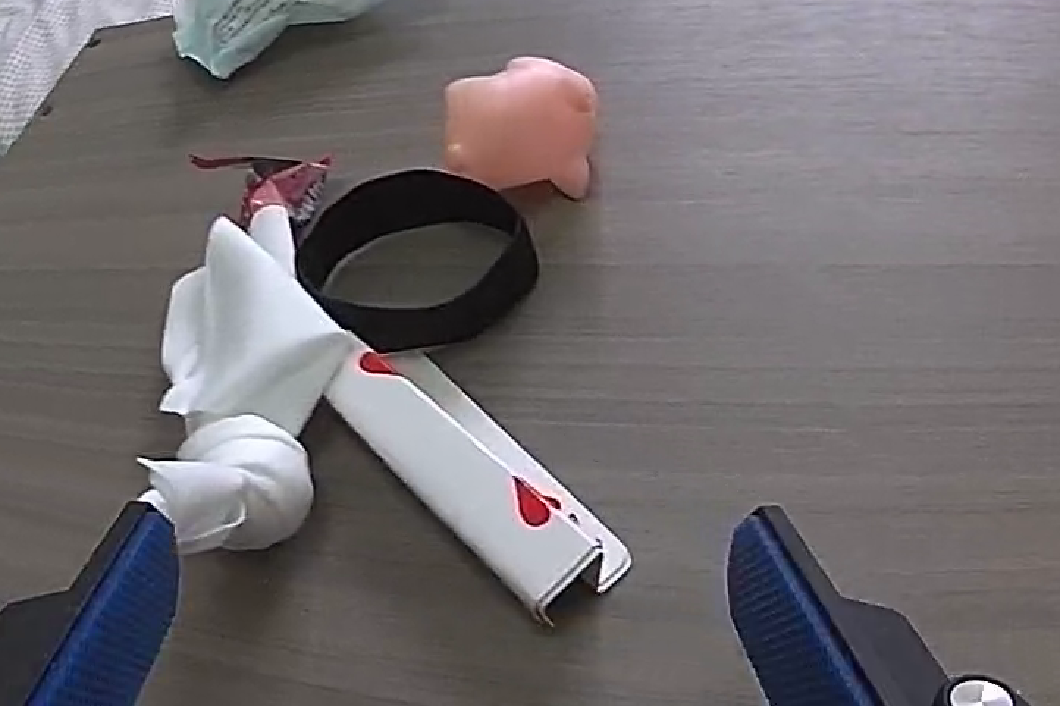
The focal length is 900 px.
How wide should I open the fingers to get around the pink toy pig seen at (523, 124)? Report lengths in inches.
1.6
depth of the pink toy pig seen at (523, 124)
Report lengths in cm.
23.4
